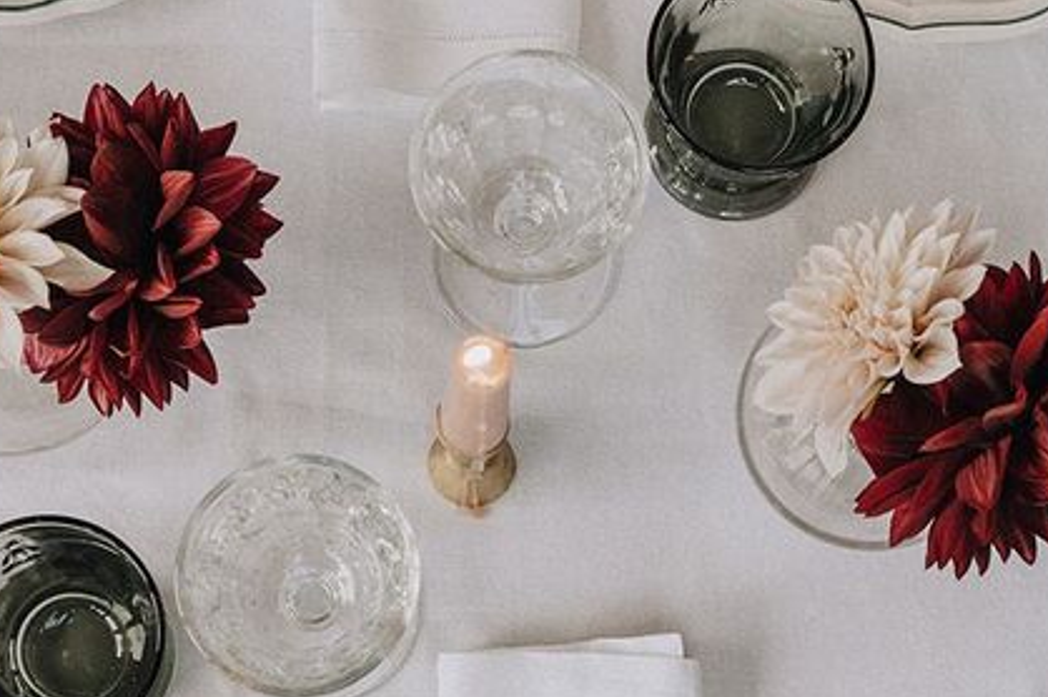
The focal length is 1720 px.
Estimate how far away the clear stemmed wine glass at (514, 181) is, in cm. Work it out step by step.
Edges: (529, 52), (529, 349)
Physical span ≈ 16.3 cm
Apparent span = 349 - 52 = 297 px
Distance from the camera = focal length × physical span / apparent span = 1720 × 16.3 / 297 = 94.4 cm
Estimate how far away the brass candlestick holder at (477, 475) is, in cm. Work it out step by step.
Edges: (427, 471), (517, 471)
Physical span ≈ 4.8 cm
Apparent span = 517 - 427 = 90 px
Distance from the camera = focal length × physical span / apparent span = 1720 × 4.8 / 90 = 91.7 cm
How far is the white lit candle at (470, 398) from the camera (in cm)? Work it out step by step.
Edges: (477, 335), (471, 460)
Physical span ≈ 6.0 cm
Apparent span = √((477 - 471)² + (460 - 335)²) = 125 px
Distance from the camera = focal length × physical span / apparent span = 1720 × 6.0 / 125 = 82.6 cm
